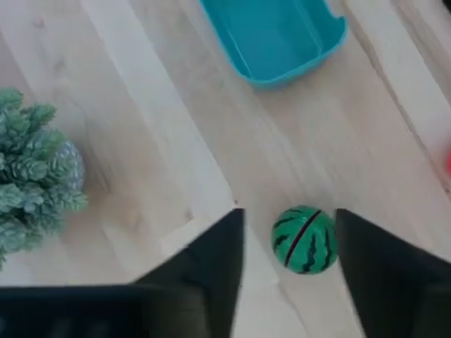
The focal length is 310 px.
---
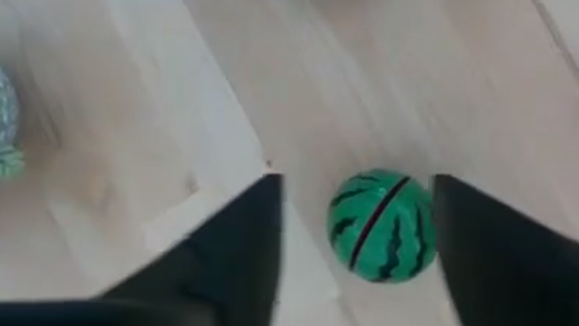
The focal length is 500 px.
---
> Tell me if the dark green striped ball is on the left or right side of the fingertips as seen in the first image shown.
Right.
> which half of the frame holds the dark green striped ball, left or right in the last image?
Right.
